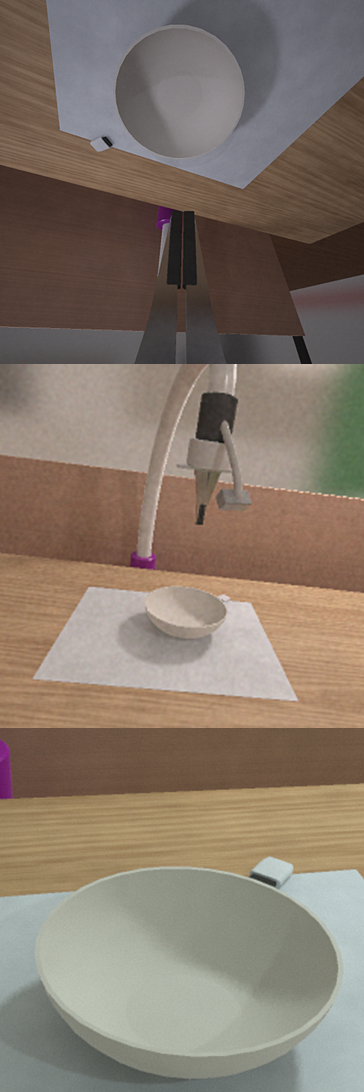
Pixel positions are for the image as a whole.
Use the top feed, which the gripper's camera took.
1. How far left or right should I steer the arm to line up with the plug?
17.3 cm to the left.
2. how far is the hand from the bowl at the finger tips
About 24.4 cm.
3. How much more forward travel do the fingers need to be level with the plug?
About 24.2 cm.
